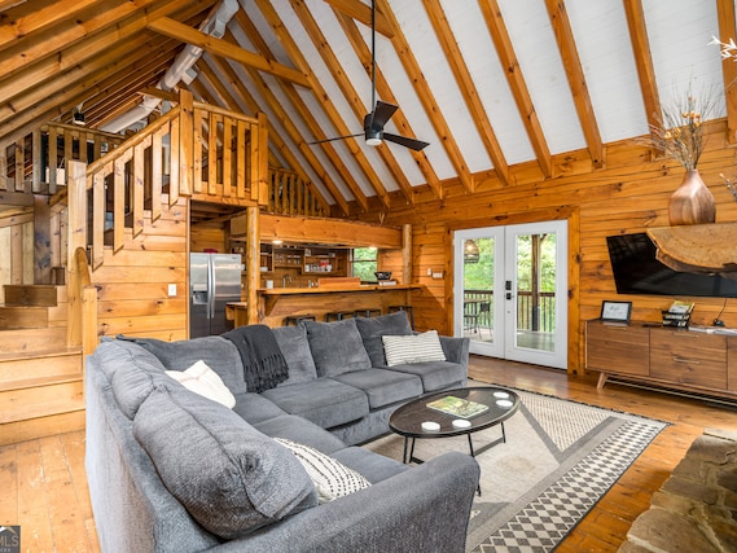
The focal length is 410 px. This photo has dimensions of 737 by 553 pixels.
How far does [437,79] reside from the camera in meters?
5.49

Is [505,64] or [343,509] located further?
[505,64]

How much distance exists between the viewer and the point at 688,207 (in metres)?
1.98

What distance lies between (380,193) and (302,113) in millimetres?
2028

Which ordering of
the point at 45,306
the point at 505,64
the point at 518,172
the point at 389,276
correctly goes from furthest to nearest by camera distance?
the point at 389,276
the point at 518,172
the point at 505,64
the point at 45,306

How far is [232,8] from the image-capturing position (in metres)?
5.19

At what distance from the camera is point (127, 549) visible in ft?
3.80

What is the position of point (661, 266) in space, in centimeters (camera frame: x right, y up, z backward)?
(320, 11, -462)

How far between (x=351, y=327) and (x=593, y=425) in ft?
7.48

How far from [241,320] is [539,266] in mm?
4428

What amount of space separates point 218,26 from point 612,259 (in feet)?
19.3

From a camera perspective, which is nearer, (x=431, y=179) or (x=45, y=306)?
(x=45, y=306)

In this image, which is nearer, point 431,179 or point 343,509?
point 343,509

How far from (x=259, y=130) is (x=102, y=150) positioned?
8.80 ft

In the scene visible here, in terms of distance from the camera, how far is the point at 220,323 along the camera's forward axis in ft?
19.8

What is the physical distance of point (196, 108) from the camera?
15.8ft

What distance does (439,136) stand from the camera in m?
6.08

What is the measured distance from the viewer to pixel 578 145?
215 inches

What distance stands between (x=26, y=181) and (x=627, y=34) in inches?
279

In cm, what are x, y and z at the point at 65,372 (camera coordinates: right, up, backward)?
(-262, -83, -342)

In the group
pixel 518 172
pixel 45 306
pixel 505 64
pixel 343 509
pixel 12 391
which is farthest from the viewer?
pixel 518 172

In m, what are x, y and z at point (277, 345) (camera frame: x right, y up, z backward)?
(-0.75, -0.56, -3.33)

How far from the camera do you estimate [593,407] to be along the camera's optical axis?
4.12m
